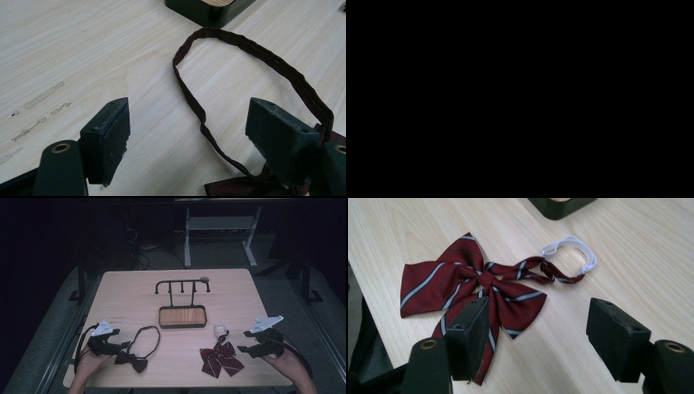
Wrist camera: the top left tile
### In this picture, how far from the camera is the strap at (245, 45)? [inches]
7.8 in.

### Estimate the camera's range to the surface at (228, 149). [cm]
14.4 cm.

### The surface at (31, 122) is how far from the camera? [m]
0.154 m.

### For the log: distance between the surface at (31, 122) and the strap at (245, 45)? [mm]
225 mm.

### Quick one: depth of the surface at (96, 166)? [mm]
69 mm.

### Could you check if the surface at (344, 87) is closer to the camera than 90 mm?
No.

